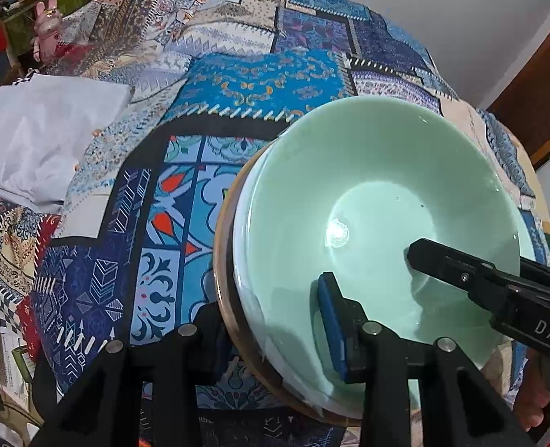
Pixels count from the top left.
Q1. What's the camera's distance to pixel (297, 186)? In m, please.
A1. ~0.115 m

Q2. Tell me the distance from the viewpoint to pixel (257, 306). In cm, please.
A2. ~8.4 cm

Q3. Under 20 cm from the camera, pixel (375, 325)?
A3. yep

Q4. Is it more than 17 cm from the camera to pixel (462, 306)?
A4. nope

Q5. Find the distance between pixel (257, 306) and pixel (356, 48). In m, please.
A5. ~0.652 m

